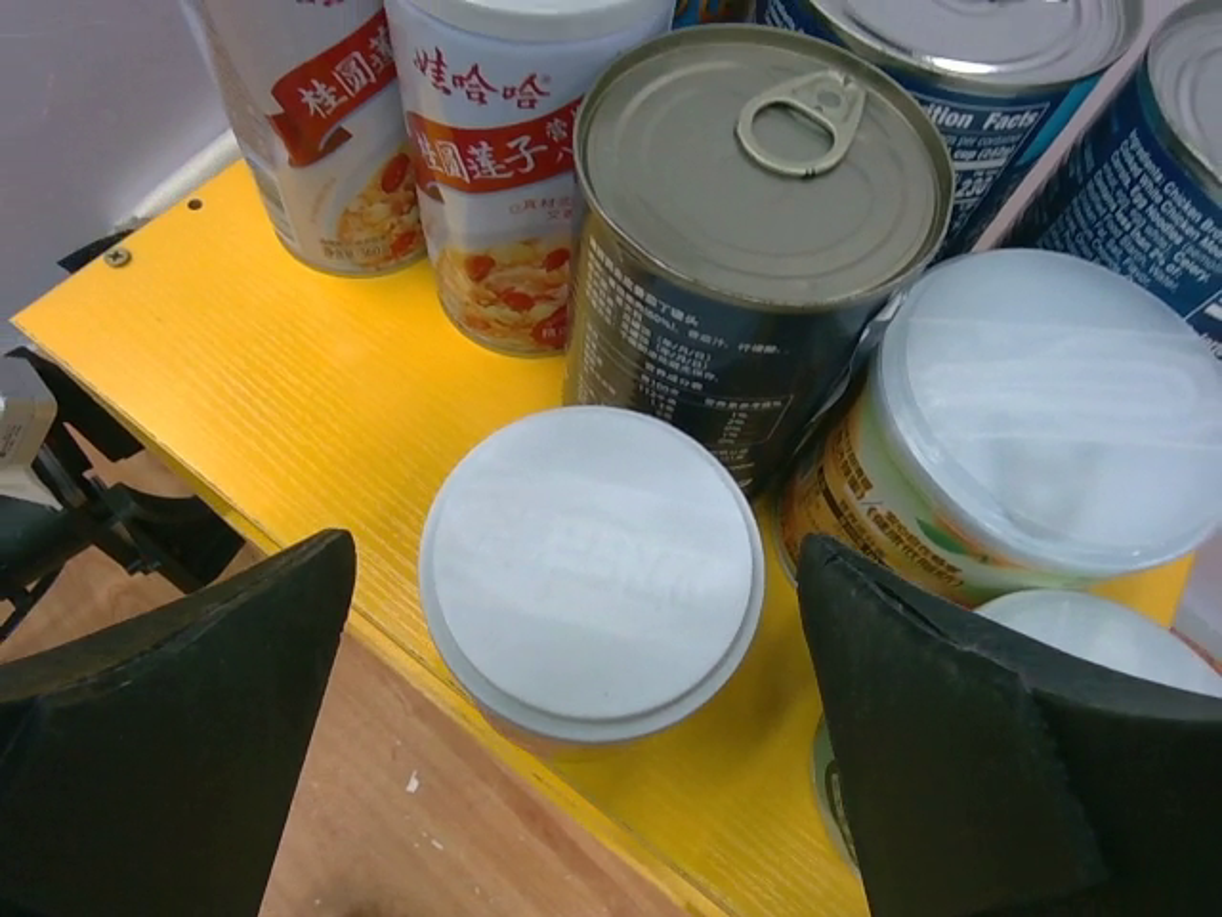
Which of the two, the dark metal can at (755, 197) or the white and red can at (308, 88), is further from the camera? white and red can
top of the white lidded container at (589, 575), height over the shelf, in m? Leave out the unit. 0.087
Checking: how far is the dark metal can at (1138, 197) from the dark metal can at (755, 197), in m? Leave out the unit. 0.089
